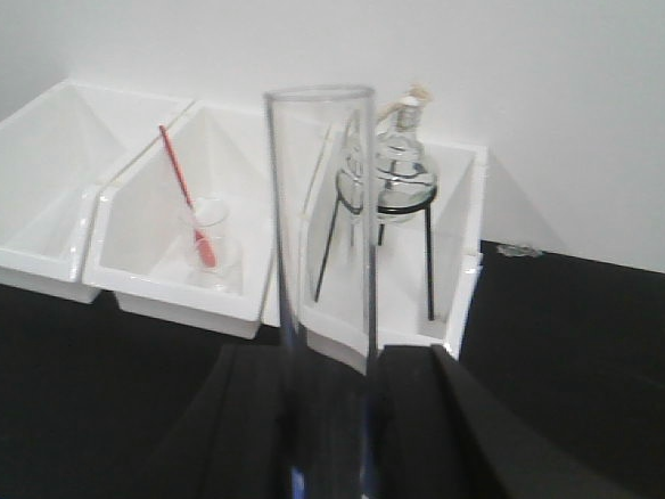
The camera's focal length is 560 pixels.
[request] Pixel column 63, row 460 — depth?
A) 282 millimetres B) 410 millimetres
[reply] B
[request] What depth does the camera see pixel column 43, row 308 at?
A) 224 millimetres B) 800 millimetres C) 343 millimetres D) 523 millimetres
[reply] D
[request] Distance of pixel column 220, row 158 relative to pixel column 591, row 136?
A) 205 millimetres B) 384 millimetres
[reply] B
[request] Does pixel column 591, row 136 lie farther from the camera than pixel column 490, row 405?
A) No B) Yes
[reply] B
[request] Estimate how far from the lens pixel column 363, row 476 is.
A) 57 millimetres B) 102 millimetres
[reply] B
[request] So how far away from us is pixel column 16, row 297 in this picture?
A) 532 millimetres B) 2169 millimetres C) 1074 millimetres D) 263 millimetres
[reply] A
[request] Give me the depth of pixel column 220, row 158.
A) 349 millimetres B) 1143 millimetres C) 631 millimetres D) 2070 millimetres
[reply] C
